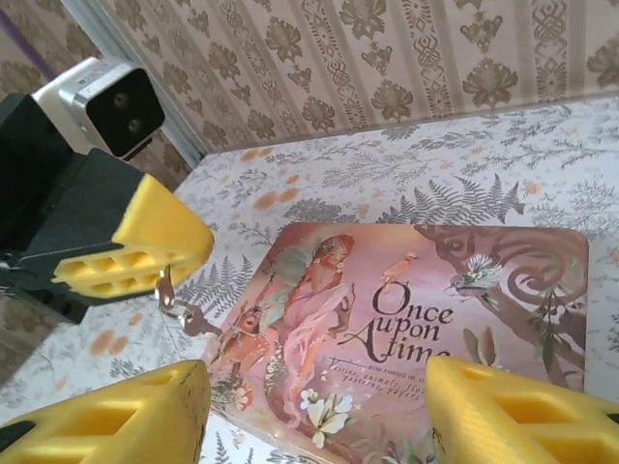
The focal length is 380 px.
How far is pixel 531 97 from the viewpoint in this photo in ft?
1.621

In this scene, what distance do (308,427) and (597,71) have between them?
1.663 feet

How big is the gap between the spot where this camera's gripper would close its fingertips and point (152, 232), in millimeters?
97

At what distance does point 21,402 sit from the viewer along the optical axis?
0.501 m

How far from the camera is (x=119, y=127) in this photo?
207mm

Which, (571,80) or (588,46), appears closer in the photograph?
(588,46)

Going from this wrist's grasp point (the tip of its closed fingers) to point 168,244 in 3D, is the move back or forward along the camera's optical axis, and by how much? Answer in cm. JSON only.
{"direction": "forward", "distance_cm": 6.4}

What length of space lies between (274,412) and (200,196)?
0.532 meters

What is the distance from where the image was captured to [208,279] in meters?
0.512

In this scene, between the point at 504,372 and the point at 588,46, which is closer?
the point at 504,372

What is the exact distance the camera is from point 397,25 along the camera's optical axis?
50.0 cm

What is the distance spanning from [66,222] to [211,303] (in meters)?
0.339

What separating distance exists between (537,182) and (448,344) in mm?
252

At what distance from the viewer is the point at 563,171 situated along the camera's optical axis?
0.378 m

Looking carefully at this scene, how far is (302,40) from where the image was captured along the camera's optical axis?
57.8 cm

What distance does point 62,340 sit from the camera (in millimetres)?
566

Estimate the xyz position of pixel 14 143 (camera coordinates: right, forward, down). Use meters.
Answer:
(-0.119, 0.149, -0.035)

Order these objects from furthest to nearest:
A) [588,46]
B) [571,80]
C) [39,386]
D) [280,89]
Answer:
[280,89], [39,386], [571,80], [588,46]

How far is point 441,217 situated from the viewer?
40.8cm

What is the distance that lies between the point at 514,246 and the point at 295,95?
0.512 meters

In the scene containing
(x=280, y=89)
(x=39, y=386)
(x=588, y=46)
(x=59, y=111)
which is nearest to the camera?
(x=59, y=111)

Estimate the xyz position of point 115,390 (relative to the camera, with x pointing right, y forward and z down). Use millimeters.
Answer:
(-39, 75, 32)

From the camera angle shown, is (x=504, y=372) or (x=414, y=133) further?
(x=414, y=133)

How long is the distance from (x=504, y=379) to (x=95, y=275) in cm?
15.7

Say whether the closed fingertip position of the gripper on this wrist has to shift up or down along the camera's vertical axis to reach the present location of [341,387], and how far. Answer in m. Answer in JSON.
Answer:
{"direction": "down", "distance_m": 0.059}

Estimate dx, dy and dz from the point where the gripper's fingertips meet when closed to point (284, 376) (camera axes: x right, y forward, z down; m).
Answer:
(-0.020, 0.159, 0.061)

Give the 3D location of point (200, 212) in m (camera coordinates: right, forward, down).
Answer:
(-0.194, 0.657, -0.034)
